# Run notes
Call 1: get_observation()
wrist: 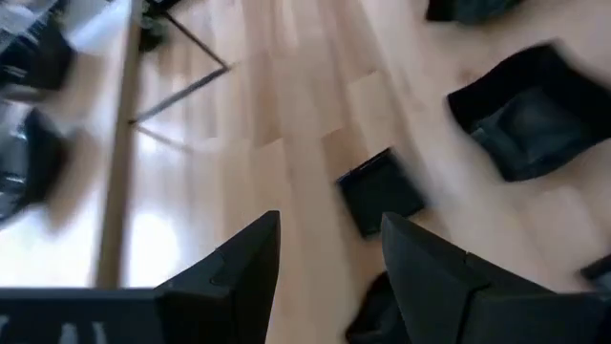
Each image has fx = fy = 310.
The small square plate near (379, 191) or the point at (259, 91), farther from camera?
The point at (259, 91)
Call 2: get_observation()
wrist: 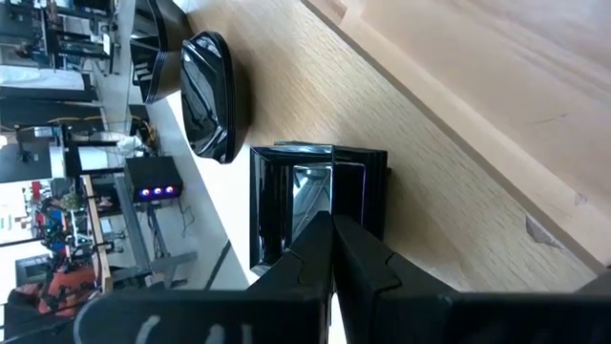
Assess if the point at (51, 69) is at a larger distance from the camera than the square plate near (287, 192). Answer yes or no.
Yes
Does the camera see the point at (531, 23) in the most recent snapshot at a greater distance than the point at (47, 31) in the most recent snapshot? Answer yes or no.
No
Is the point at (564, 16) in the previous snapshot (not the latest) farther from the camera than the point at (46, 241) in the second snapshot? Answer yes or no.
No
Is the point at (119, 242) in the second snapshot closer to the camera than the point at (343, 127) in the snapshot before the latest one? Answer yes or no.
No
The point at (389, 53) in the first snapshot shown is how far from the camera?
34.0 cm
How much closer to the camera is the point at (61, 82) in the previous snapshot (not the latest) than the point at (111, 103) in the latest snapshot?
385.5 cm
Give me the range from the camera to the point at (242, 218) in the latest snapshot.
25.4 cm
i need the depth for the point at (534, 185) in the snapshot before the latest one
23.7 cm
